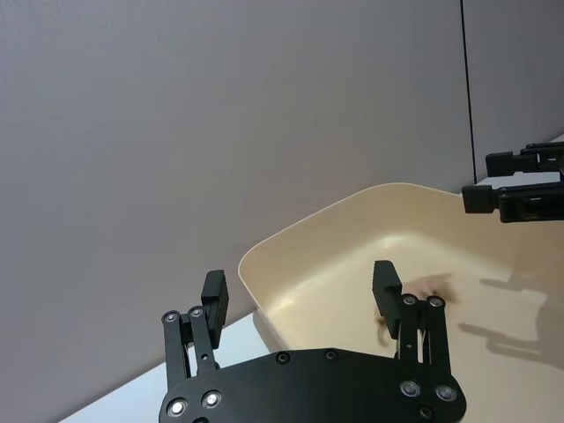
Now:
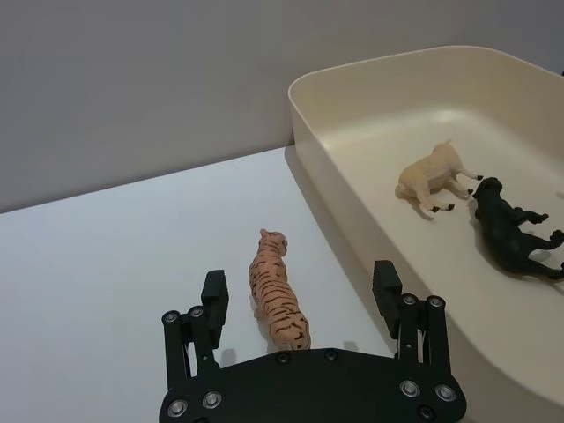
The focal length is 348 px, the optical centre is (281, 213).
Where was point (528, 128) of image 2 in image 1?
[458, 237]
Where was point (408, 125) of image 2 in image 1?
[358, 260]
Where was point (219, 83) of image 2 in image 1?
[175, 278]
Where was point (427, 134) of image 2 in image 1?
hidden
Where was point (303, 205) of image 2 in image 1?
hidden
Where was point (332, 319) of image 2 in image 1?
out of view
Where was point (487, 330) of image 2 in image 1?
out of view
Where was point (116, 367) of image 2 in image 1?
out of view
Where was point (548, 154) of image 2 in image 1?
[484, 257]
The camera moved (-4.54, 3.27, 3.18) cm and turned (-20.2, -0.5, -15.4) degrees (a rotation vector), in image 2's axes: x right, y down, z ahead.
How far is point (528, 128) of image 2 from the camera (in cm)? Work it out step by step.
Same point in image 1: (458, 237)
Lens distortion: small
With the camera's turn undone = (458, 237) rotated by (20.2, 0.5, 15.4) degrees = (468, 162)
Shift in x = 468 - 528 = -60 px
Pixels from centre = 468 - 281 = 187 px
Depth = (focal length * move right - pixels from centre * move ahead) / shift = (348 * (-4.54) - 187 * 3.18) / (-60) = (-1579.92 - 594.66) / (-60) = -2174.58 / (-60) = 36.2 cm
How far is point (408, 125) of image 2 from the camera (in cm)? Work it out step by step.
Same point in image 1: (358, 260)
Lens distortion: small
With the camera's turn undone = (358, 260) rotated by (20.2, 0.5, 15.4) degrees = (363, 157)
Shift in x = 363 - 408 = -45 px
Pixels from centre = 363 - 281 = 82 px
Depth = (focal length * move right - pixels from centre * move ahead) / shift = (348 * (-4.54) - 82 * 3.18) / (-45) = (-1579.92 - 260.76) / (-45) = -1840.68 / (-45) = 40.9 cm
